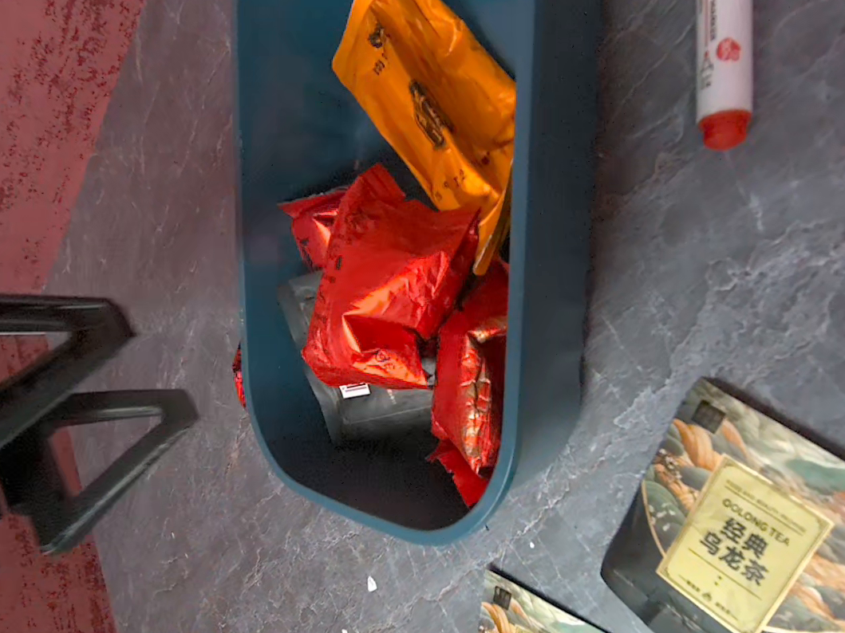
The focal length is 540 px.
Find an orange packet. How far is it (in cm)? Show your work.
Position in the image: (413, 66)
Endpoints: (387, 140), (497, 63)
Span in pixels = sqrt((497 - 387)^2 + (140 - 63)^2) = 134 px
Actual span ≈ 5.4 cm
Distance from the camera = focal length * actual span / span in pixels = 540 * 5.4 / 134 = 21.8 cm
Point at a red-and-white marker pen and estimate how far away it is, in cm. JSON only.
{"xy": [732, 26], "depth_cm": 16.3}
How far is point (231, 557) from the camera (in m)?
0.433
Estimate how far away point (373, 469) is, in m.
0.255
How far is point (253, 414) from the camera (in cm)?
26.0
